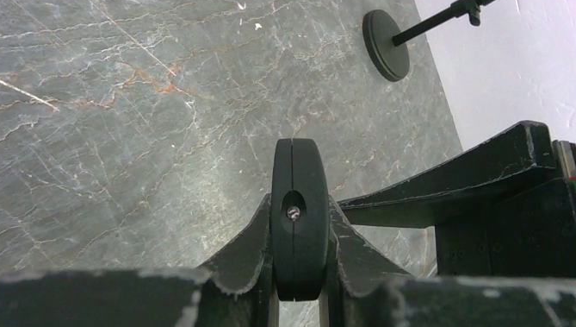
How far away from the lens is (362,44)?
529 mm

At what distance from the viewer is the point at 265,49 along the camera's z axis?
1.222 ft

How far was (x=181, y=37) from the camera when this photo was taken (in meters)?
0.302

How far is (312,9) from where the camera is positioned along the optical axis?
1.488ft

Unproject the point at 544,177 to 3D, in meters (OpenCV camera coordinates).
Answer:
(0.101, 0.006, 0.140)

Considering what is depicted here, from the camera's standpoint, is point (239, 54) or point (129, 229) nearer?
point (129, 229)

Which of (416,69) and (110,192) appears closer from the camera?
(110,192)

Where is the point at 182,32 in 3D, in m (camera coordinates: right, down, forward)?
(-0.085, -0.107, 0.304)

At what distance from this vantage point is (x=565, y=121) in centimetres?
65.9

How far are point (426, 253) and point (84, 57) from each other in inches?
18.98

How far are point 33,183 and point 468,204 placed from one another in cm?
23.0

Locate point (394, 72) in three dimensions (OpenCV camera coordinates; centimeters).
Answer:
(16.3, -13.8, 55.3)

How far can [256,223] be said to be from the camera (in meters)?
0.113

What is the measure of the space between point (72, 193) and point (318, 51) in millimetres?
311

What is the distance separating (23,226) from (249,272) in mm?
182

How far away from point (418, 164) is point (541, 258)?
1.492 feet

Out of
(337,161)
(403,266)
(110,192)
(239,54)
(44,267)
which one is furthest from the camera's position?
(403,266)

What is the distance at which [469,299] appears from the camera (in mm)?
33

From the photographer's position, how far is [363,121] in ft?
1.578

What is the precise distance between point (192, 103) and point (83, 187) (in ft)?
0.341

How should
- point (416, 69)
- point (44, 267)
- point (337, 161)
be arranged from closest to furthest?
point (44, 267) < point (337, 161) < point (416, 69)

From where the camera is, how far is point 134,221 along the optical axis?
24.4cm

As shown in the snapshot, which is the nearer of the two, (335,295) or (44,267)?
(335,295)
